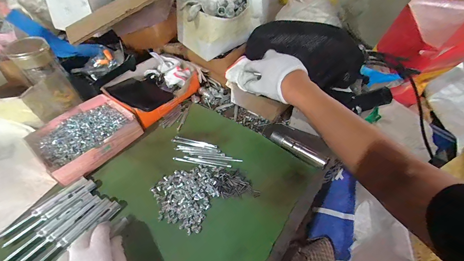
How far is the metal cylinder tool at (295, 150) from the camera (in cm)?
45.3
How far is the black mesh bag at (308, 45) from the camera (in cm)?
48.3
